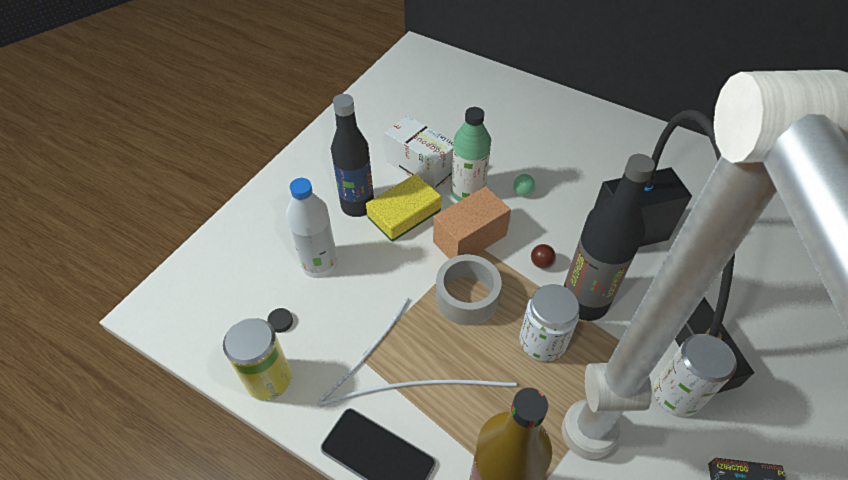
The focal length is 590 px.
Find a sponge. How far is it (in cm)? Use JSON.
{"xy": [403, 207], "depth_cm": 98.8}
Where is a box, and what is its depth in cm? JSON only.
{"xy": [471, 224], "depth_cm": 92.3}
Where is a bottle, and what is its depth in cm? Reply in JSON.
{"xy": [515, 441], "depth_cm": 54.3}
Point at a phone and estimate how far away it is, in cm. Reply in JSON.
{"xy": [374, 450], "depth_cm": 77.4}
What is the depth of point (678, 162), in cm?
110.4
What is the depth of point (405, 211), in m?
0.982
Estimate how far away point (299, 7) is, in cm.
268.8
